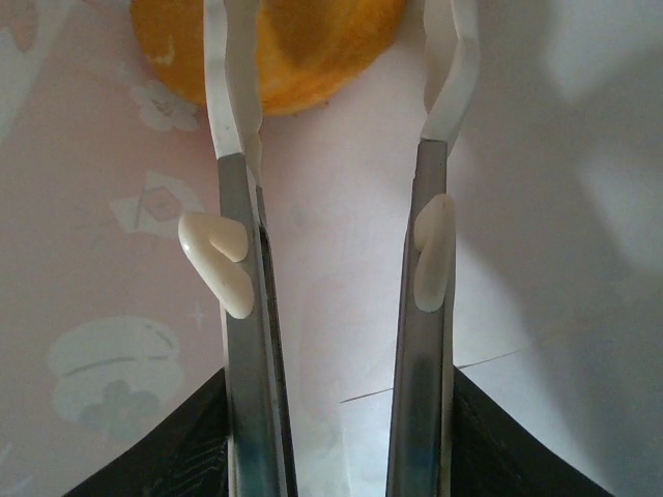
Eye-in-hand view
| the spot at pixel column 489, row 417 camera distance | 70 millimetres. |
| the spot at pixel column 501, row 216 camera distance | 135 millimetres. |
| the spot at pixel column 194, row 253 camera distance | 80 millimetres. |
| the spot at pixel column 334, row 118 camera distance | 204 millimetres. |
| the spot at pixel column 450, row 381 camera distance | 79 millimetres. |
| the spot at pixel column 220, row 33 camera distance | 104 millimetres. |
